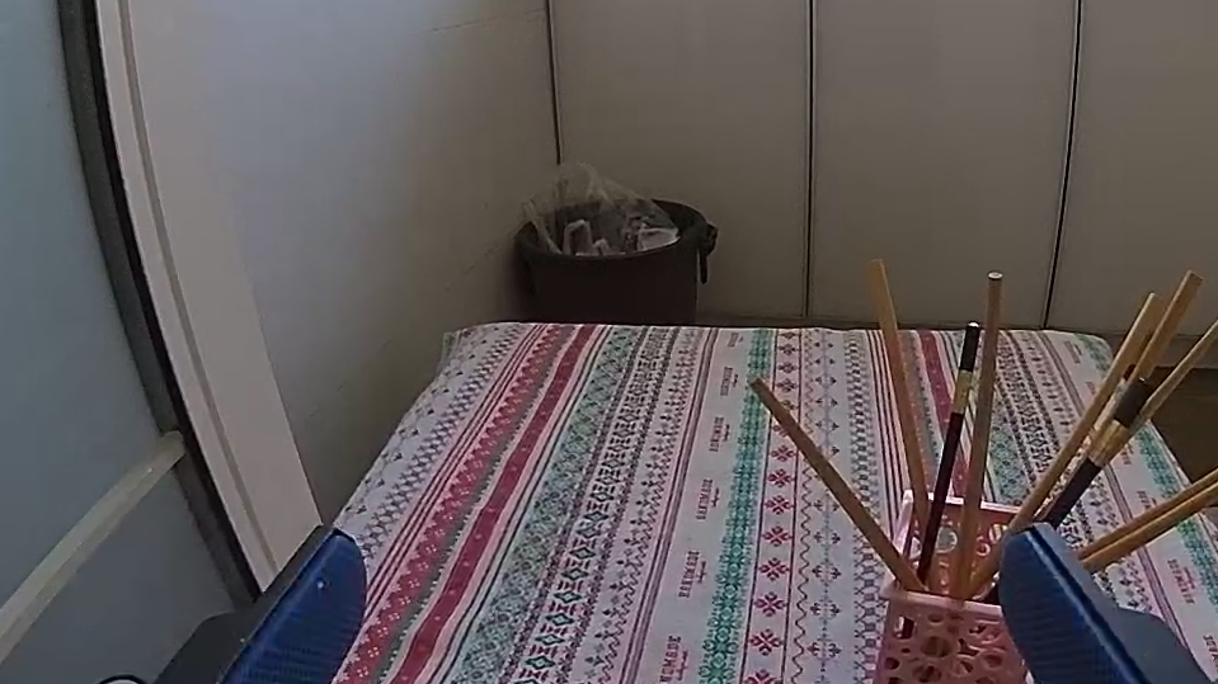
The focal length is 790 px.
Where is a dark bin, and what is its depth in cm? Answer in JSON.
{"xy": [648, 287], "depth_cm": 101.6}
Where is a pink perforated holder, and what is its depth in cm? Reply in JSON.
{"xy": [944, 677], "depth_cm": 30.7}
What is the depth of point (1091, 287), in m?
1.16
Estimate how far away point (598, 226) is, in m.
1.15
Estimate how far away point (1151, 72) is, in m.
0.99
